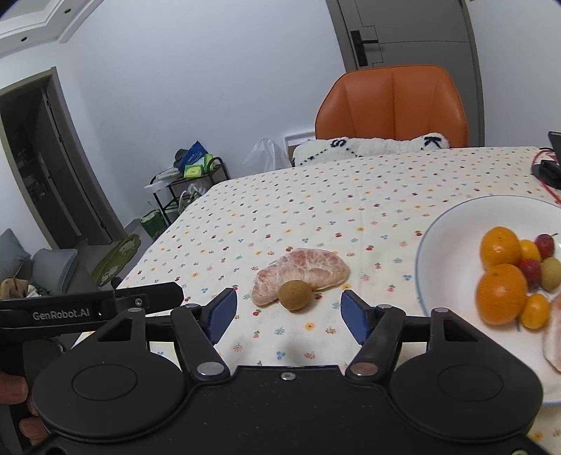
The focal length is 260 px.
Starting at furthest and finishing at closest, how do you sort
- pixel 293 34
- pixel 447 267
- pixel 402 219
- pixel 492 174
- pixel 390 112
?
1. pixel 293 34
2. pixel 390 112
3. pixel 492 174
4. pixel 402 219
5. pixel 447 267

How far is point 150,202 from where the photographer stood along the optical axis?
6.550ft

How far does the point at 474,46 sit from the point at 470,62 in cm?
11.9

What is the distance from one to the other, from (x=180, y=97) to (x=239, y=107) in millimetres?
489

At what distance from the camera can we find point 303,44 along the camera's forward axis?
128.9 centimetres

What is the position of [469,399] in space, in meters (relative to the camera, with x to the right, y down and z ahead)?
(0.039, 0.037, 0.038)

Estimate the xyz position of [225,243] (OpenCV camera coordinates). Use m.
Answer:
(-0.081, 0.016, 0.334)

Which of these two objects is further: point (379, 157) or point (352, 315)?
point (379, 157)

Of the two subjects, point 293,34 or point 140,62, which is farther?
point 140,62

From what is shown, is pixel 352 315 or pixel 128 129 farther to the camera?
pixel 128 129

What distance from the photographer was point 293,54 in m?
1.340

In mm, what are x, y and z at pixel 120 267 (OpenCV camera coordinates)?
(-1424, 309, 1887)

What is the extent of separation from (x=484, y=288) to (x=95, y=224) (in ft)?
10.188

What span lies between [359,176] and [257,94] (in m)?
1.438

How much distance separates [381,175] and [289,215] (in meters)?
0.158

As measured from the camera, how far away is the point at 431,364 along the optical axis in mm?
53

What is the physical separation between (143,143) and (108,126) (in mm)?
476

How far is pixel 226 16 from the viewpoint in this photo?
48.45 inches

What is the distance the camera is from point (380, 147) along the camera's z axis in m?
0.649

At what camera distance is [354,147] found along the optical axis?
68.6 cm

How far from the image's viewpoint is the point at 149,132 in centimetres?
184.7

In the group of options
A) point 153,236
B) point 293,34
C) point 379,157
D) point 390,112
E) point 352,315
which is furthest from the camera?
point 153,236

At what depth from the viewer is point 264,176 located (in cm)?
50.8
